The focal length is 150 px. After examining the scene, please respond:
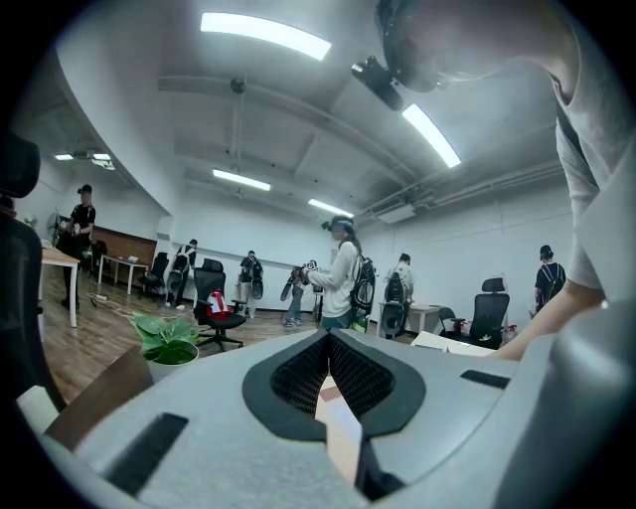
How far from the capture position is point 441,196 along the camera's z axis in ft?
8.80

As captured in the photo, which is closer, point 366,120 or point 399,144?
point 366,120

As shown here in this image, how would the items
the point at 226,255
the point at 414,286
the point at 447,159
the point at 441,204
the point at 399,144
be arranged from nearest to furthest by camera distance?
the point at 447,159 → the point at 399,144 → the point at 441,204 → the point at 414,286 → the point at 226,255

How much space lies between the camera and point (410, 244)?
3.51 meters

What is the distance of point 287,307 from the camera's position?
4.26 m

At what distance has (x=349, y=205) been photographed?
411.1 centimetres

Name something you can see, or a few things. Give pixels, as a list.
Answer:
- plant [168,342]

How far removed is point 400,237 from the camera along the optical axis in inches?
150.00

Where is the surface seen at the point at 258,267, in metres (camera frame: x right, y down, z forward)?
(-1.480, 0.283, 3.217)

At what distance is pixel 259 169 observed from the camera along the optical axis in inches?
115.63

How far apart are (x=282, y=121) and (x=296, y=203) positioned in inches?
91.72

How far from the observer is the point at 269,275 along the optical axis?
161.67 inches

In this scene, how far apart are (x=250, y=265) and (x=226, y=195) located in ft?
7.58

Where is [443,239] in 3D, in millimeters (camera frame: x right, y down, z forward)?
(2604, -358, 2781)

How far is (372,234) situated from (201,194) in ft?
17.34

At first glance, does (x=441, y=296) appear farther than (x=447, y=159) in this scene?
Yes

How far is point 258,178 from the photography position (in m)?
3.06

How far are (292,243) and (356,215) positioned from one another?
207.8 centimetres
